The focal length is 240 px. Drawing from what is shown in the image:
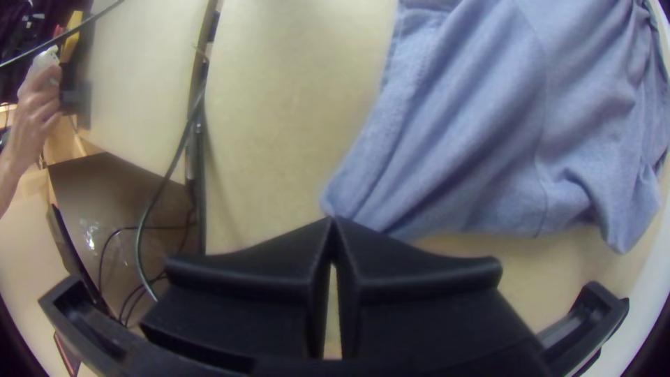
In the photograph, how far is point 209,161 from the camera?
0.571ft

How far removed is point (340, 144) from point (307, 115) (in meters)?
0.029

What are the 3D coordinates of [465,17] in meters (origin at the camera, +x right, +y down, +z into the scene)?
(0.077, -0.086, 0.109)

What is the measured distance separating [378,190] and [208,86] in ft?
0.487

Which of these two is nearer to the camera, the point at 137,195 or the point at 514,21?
the point at 514,21

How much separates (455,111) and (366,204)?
0.225 feet

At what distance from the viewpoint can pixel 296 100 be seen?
0.504ft

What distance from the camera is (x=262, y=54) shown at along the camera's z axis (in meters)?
0.152

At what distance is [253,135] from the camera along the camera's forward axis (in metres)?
0.163

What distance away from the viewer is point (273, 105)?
157 mm

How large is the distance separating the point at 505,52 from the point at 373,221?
12.5 centimetres

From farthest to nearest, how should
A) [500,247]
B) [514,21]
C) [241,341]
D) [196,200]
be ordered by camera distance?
[196,200], [500,247], [514,21], [241,341]

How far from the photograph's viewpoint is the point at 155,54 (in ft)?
0.556

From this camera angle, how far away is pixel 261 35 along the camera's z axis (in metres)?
0.150

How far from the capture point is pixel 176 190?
18.7 cm

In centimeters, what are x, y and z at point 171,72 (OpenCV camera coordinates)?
(-14.8, -7.9, 16.9)

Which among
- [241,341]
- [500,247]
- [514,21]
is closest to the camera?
[241,341]

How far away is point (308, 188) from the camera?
0.536 ft

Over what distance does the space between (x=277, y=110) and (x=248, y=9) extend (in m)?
0.086

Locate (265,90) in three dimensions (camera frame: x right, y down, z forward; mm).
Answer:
(-48, -48, 156)

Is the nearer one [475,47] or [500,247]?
[475,47]

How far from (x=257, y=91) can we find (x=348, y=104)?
6.4 centimetres

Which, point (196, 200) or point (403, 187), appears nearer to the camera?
point (403, 187)
